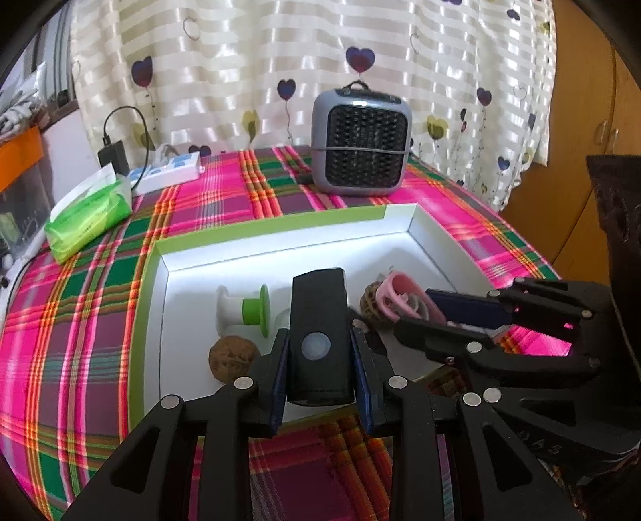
> Is the round button @ (316, 346) more in the foreground than the grey heater @ (361, 160)? Return a boolean.
True
> How far off is the grey heater @ (361, 160) from the round button @ (316, 346)?
9 in
> Please report the distance between the lens and the woven ball @ (371, 305).
6 in
> Not the pixel distance, the real one: how far is the power strip @ (168, 174) from the white-and-green spool @ (244, 311)?
12 in
> How far into the scene is the walnut @ (232, 359), counting from the camera?
5 in
> Does the white-and-green spool @ (244, 311) sit beyond the 4 in mark from the camera? Return a boolean.
True
> what's the real distance pixel (157, 192) to the walnut @ (232, 359)
13 in
> Say the depth of the power strip @ (168, 174).
12 in
